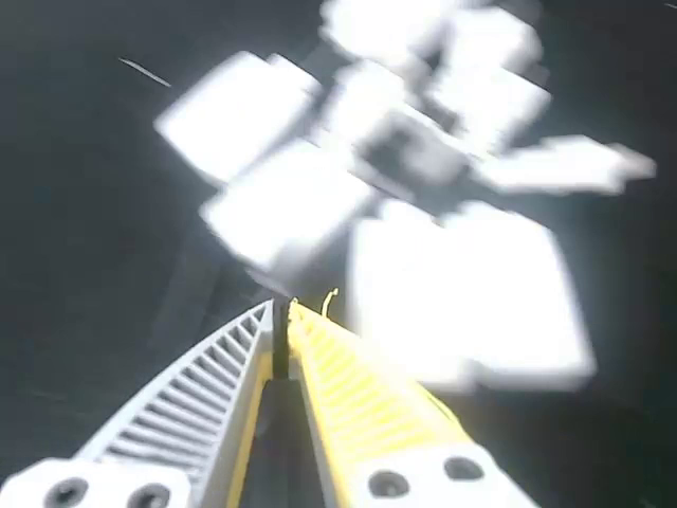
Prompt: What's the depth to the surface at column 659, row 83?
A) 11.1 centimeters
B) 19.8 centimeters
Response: B) 19.8 centimeters

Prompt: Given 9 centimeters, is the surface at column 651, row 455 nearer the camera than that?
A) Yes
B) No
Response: B) No

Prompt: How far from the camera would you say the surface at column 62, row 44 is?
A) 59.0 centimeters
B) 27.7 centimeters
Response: B) 27.7 centimeters

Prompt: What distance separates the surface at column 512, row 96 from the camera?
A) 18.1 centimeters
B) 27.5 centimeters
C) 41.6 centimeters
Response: A) 18.1 centimeters

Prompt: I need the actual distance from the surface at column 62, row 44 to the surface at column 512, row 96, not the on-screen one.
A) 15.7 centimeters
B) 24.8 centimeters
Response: B) 24.8 centimeters

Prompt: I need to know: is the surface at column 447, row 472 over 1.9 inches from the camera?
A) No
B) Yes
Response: B) Yes

